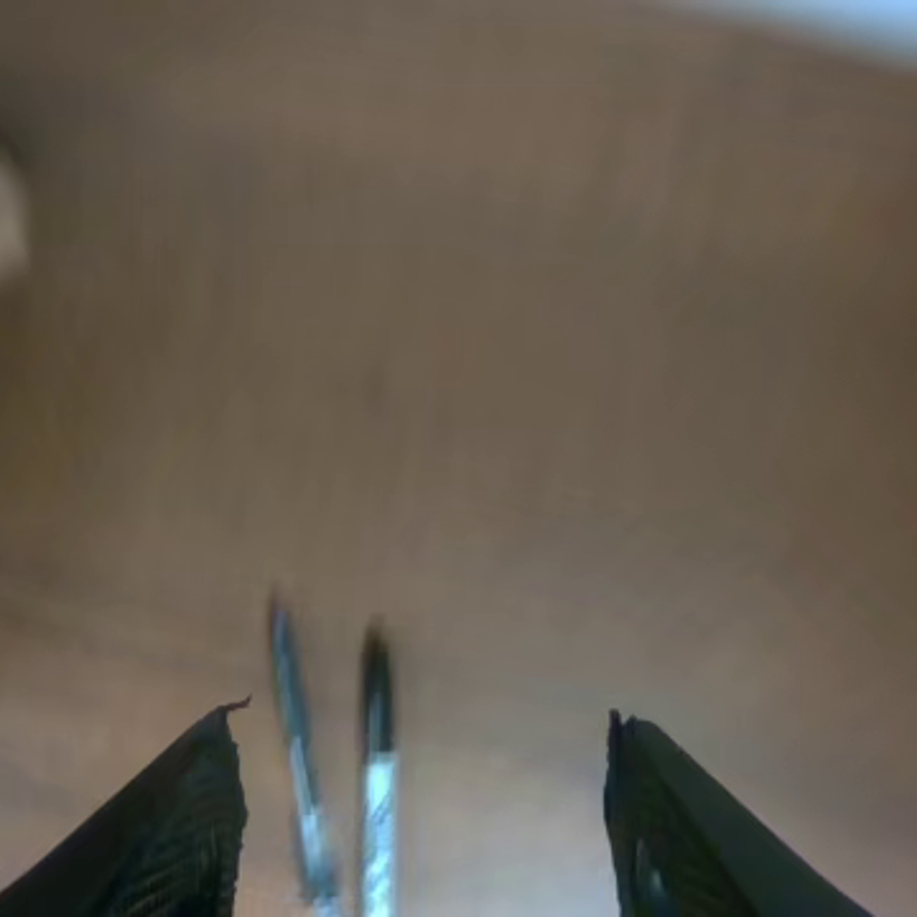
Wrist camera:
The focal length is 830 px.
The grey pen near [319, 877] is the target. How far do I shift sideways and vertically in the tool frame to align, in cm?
left: 4.7cm / down: 23.8cm
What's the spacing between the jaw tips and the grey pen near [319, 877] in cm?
29.8cm
